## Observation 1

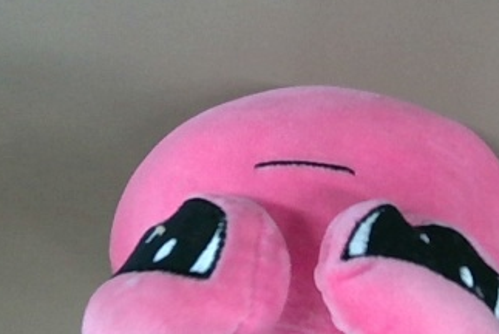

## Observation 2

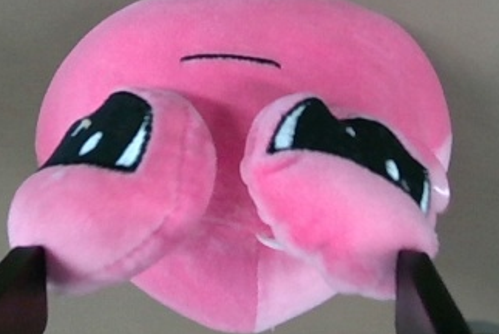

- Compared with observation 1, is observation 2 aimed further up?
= no
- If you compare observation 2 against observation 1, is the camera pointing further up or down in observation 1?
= up
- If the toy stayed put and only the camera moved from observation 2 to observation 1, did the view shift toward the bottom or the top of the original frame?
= the top
